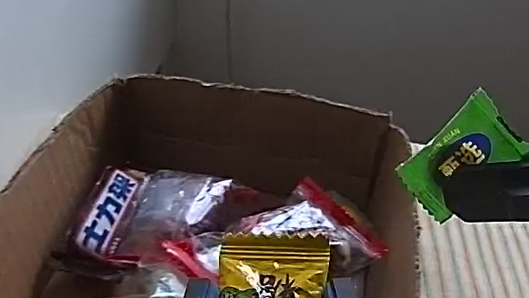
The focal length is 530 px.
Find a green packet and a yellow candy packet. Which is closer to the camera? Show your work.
Green packet: at (475, 138), depth ≈ 15.6 cm
Yellow candy packet: at (273, 278), depth ≈ 12.2 cm
Compare the depths: 12.2 < 15.6
Answer: yellow candy packet
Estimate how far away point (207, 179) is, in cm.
26.0
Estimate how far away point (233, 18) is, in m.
0.708
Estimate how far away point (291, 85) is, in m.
0.758
